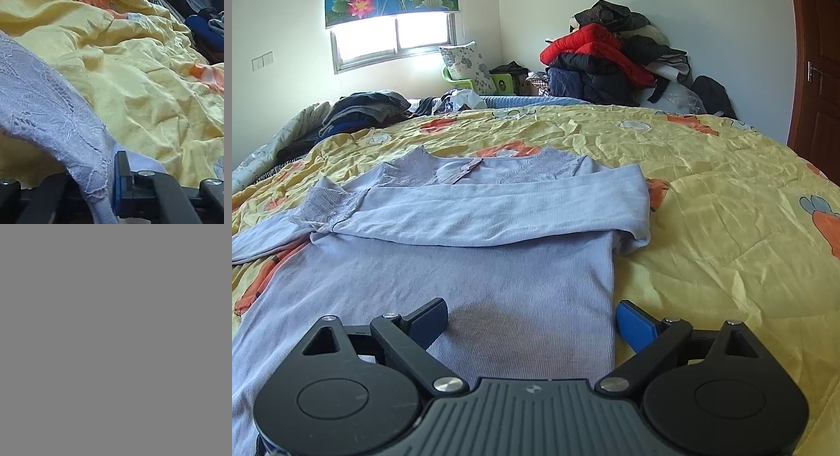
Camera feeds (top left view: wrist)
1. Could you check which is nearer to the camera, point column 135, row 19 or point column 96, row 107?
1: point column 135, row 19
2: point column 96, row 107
2
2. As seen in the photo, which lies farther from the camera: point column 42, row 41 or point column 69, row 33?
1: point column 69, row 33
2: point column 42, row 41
1
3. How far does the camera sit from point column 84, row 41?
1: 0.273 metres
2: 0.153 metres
1
